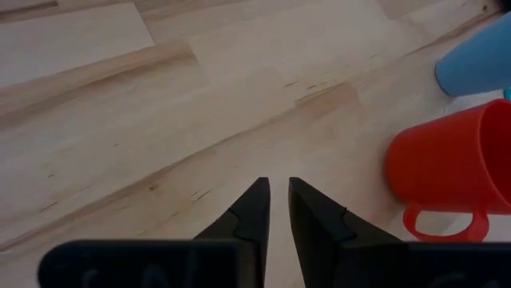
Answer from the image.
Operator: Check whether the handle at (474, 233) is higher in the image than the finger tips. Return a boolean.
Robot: false
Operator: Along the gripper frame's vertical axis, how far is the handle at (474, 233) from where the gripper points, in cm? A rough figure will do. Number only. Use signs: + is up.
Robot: -6
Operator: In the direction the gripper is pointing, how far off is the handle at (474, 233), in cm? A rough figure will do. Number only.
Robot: 5
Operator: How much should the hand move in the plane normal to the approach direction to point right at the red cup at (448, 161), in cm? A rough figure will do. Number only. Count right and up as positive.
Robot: 13, -2
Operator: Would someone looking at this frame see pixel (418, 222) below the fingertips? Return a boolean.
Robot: true
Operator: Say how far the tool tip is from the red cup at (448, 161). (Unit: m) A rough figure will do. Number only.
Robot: 0.16
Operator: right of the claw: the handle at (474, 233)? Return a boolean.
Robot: true
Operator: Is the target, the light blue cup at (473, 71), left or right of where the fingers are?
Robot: right
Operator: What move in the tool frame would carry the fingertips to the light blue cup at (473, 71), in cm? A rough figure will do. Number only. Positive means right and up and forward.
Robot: 23, 4, 20
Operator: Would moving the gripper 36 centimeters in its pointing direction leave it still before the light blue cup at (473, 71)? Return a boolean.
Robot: false
